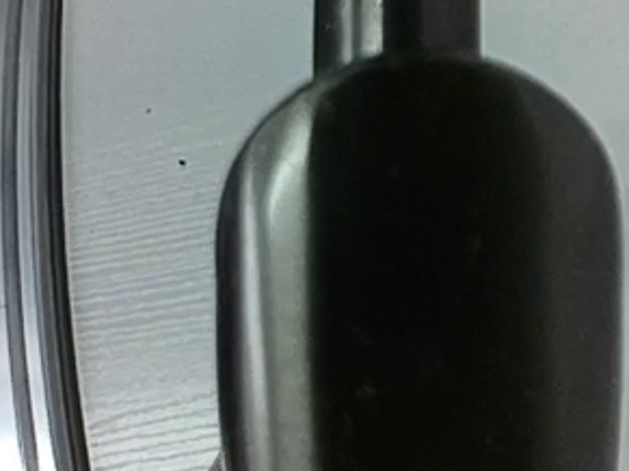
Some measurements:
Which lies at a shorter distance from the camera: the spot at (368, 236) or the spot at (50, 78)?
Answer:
the spot at (368, 236)
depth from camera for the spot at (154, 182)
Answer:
13.3 in
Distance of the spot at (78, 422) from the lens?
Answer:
12.8 in
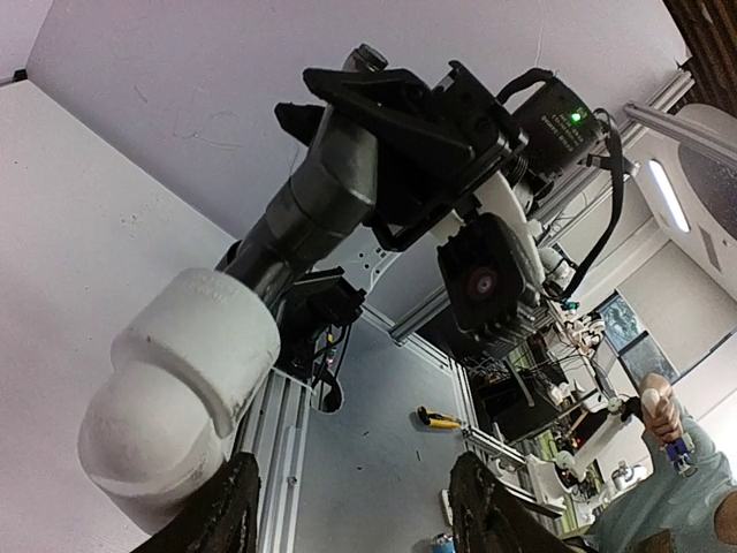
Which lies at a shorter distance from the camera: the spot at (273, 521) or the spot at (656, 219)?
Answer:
the spot at (273, 521)
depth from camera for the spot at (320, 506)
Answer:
17.9 in
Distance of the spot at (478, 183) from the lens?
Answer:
7.6 in
